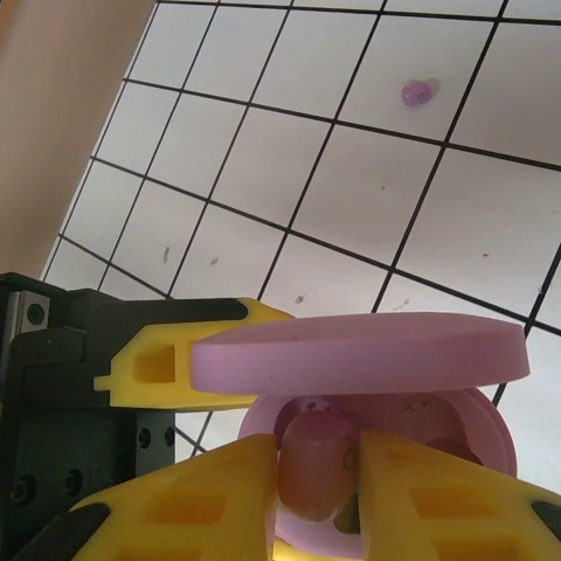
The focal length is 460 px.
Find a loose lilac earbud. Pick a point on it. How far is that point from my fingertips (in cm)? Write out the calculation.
Where the fingertips would meet: at (317, 455), depth ≈ 9.3 cm
Loose lilac earbud: at (418, 91), depth ≈ 34.8 cm
Forward = object depth − fingertip depth = 34.8 − 9.3 = 25.5 cm
Right of the fingertips ≈ 8.3 cm
Down from the fingertips ≈ -18.1 cm
Straight-line distance = √(forward² + right² + down²) = √(25.5² + 8.3² + (-18.1)²) = 32.4 cm
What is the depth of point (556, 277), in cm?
28.8
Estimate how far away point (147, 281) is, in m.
0.462
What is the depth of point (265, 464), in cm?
7.7
